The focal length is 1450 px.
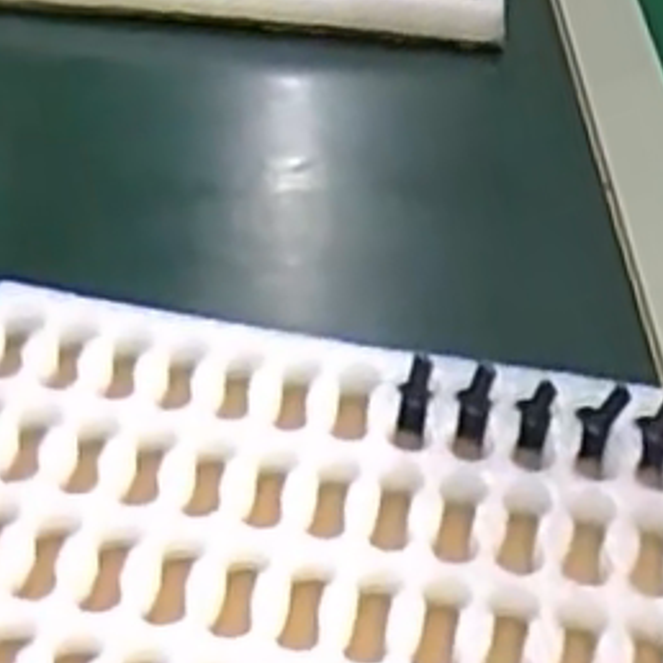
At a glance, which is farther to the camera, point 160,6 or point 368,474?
point 160,6

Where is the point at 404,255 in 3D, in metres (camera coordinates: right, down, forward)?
(0.029, -0.030, 0.594)

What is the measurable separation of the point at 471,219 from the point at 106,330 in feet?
0.56

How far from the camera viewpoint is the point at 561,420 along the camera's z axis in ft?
1.63

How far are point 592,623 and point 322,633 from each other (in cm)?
8.2

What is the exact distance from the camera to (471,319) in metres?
0.59

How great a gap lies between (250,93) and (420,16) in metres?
0.09

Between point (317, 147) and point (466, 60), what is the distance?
11.2cm

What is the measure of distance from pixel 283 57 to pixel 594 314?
0.732 ft

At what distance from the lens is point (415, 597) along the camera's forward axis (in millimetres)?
434

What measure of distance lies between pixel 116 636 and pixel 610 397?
185mm

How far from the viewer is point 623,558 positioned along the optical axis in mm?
457

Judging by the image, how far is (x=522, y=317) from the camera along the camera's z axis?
1.935 ft

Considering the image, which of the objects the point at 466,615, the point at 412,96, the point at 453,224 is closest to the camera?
the point at 466,615

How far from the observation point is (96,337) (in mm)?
508

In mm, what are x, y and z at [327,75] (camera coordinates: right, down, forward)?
(-2, -124, 720)

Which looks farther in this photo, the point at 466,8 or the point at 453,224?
the point at 466,8

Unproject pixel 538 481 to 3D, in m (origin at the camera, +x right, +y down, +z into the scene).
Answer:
(0.066, 0.049, 0.470)

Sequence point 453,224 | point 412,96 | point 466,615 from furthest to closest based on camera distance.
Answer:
point 412,96 → point 453,224 → point 466,615

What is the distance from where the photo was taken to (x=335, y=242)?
592 millimetres

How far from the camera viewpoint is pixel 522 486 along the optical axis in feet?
1.54

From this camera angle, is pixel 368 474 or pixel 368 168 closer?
pixel 368 474

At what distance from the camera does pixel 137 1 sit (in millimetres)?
712
